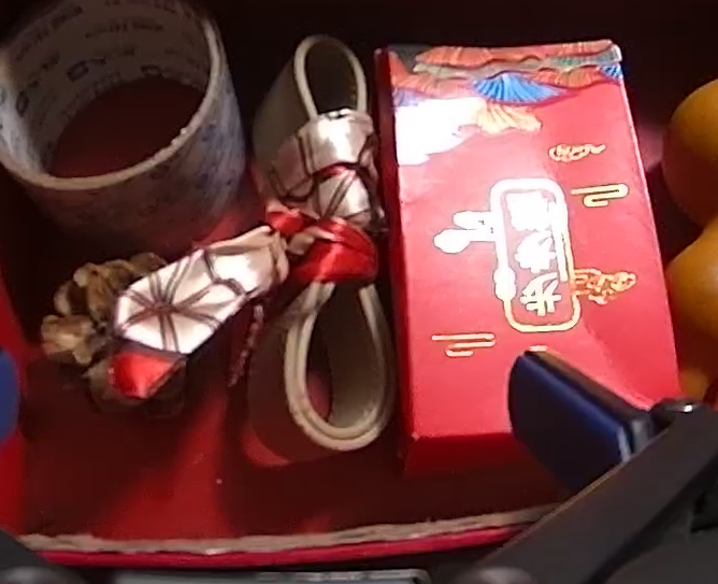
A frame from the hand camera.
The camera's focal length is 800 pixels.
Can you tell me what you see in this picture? A red container holds a roll of tape, a pinecone, a cream looped item tied with a red and white patterned ribbon, and a red box with gold designs, with round orange objects at the right edge and parts of a gripper in the foreground.
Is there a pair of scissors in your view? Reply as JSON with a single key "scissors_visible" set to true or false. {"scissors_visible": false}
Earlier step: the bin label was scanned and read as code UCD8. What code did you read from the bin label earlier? The bin label code was UCD8.
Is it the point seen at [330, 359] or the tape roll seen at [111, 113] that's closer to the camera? point seen at [330, 359]
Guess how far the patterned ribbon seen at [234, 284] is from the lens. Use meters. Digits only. 0.210
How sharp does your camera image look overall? The image is a little soft and grainy, though the main objects are still easy to make out.
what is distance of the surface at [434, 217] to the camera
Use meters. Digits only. 0.237
